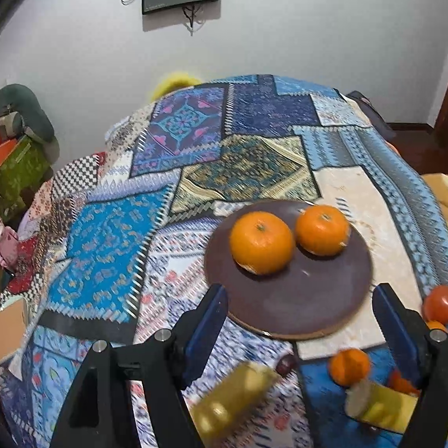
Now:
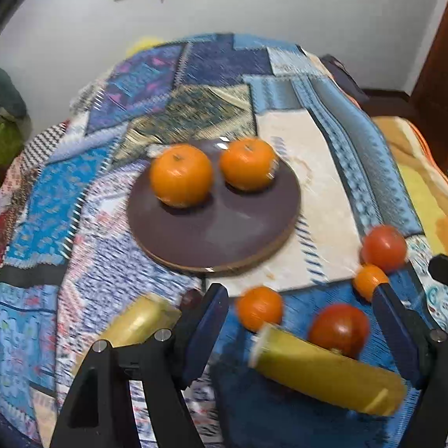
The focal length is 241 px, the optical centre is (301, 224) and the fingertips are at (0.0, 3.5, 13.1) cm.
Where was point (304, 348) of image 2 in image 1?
[394, 397]
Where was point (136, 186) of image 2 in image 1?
[210, 249]
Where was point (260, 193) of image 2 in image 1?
[333, 258]
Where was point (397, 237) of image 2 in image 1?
out of view
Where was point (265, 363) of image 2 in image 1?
[362, 413]
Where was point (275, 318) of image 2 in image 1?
[364, 373]
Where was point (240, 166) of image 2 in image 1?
[318, 235]
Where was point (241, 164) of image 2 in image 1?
[319, 233]
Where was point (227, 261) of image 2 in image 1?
[317, 327]
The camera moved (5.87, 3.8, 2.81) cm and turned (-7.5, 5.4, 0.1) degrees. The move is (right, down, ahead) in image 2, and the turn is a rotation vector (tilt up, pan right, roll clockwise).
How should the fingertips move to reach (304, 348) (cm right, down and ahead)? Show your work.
Same point in image 1: (394, 397)
Lens distortion: too large to triangulate
Depth ≈ 14.0 cm
Right of the camera ≈ 0.2 cm
Down from the camera ≈ 8.0 cm
Offset = (right, down, depth) - fingertips = (0.2, 8.0, 14.0) - (0.0, 3.5, 13.1) = (0.2, 4.5, 0.9) cm
Would the fingertips close on that exact spot? no
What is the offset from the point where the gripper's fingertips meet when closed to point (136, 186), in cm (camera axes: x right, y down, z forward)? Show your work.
Same point in image 1: (210, 249)
Lens distortion: too large to triangulate
Depth ≈ 22.3 cm
Right of the camera ≈ -18.6 cm
Down from the camera ≈ -4.2 cm
Offset = (right, down, depth) - fingertips = (-18.6, -4.2, 22.3) - (0.0, 3.5, 13.1) = (-18.6, -7.7, 9.2) cm
Would the fingertips close on that exact spot? no
